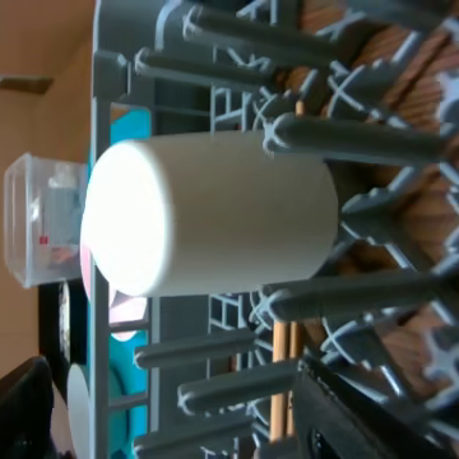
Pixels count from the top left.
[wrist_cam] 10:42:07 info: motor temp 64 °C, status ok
Question: from the fingertips, is the point at x=205, y=218 under 0.034 metres away
Answer: No.

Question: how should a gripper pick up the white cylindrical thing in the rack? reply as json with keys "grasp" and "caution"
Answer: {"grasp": "close the fingers gently around its rounded sides, then lift it clear of the prongs", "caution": "avoid squeezing hard or knocking it against the rack"}

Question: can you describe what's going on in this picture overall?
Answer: a smooth white cylindrical item, probably a cup, is sitting among the prongs of a grey dish rack, and the view looks turned on its side. there are a couple of wooden sticks in the rack, with a clear plastic container and some teal and pink items behind it. dark gripper parts show at the bottom corners.

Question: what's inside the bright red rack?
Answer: the rack is grey, not red; it holds a white cylindrical item

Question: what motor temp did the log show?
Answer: 64 °C

